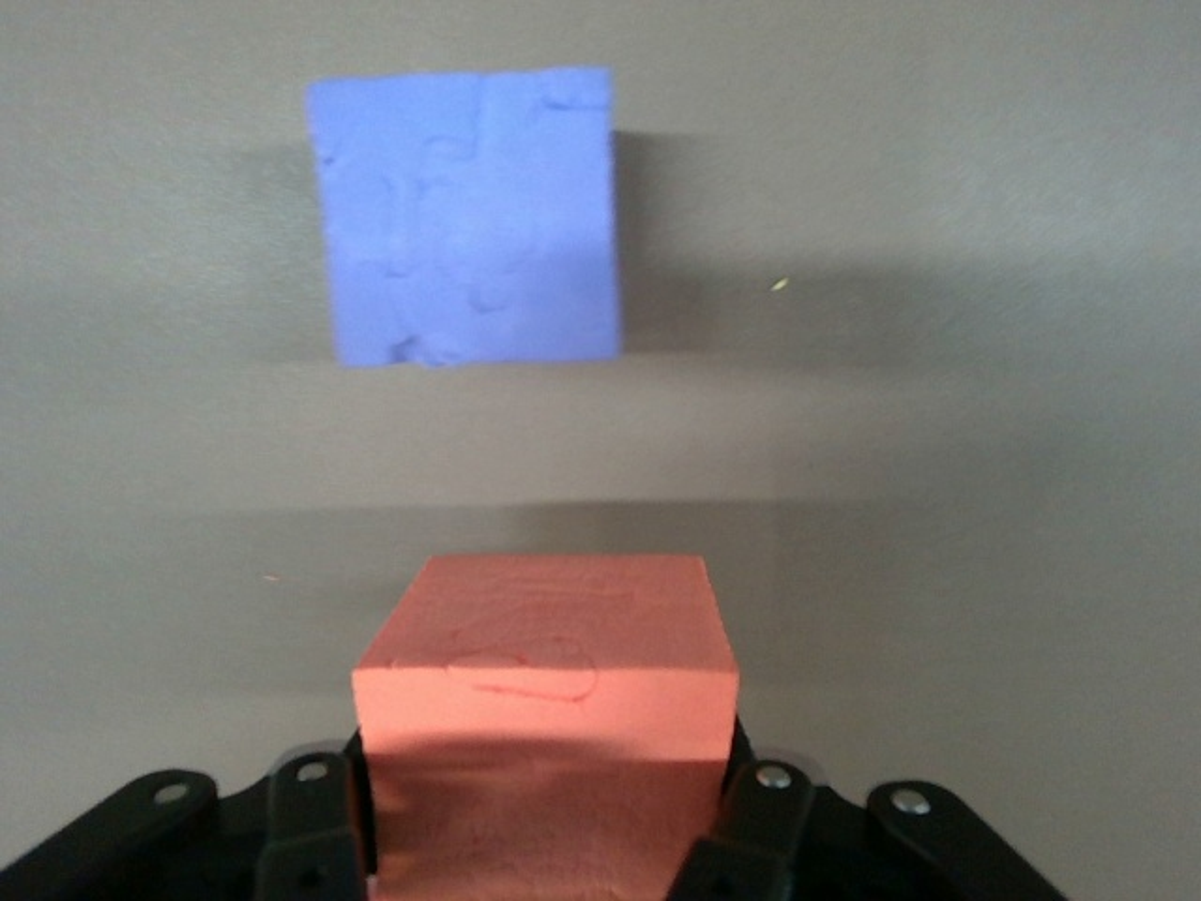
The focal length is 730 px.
To fit around the purple cube at (466,216), the fingers should spread 6 centimetres.
The distance between the lens and the purple cube at (466,216) is 15 centimetres.
distance from the purple cube at (466,216) to the block at (545,723) is roughly 10 centimetres
